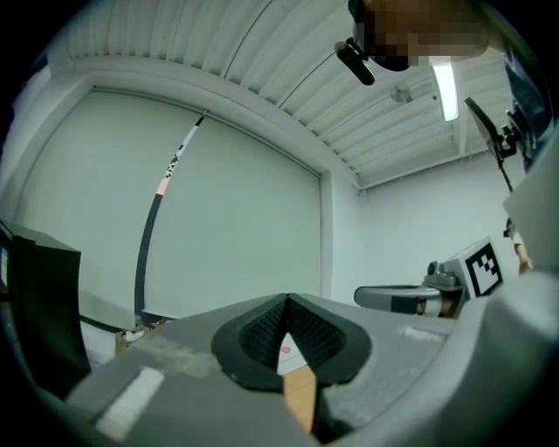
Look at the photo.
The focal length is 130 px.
Depth order question: does point (217,253) come after point (257,174) going away from the camera? Answer in JSON.
Answer:
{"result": false}
How far is point (199,236) from where the picture was taken? Answer in m. A rough figure will do. Answer in JSON.
Answer:
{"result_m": 0.92}
i need the depth for point (372,238)
Answer in m. A rough figure will do. Answer in JSON.
Answer:
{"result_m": 1.97}
Does point (238,234) lie farther from the camera than point (376,152)? Answer in JSON.
Answer:
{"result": false}
